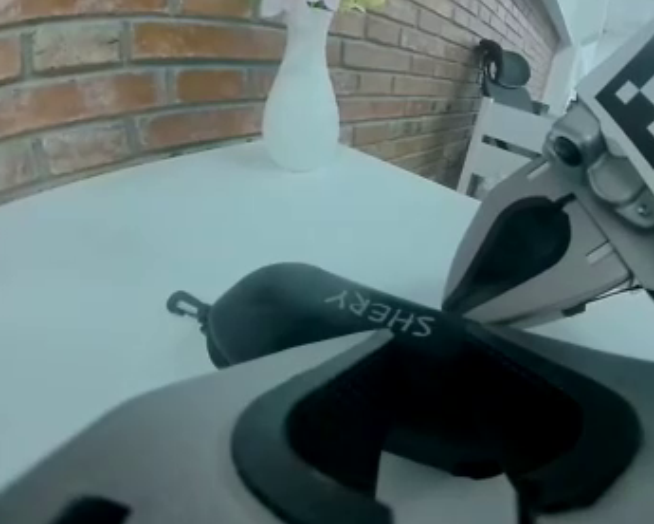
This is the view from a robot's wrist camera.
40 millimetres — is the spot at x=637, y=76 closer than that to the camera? no
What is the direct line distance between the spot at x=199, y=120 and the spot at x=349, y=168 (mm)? Just about 234 millimetres.
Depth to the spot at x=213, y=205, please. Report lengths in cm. That's 30.2 centimetres.
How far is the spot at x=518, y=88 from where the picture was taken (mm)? Somewhere near 795 millimetres.
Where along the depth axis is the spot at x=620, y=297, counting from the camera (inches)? Maybe 7.4 inches.
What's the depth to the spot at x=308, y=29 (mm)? 272 millimetres.
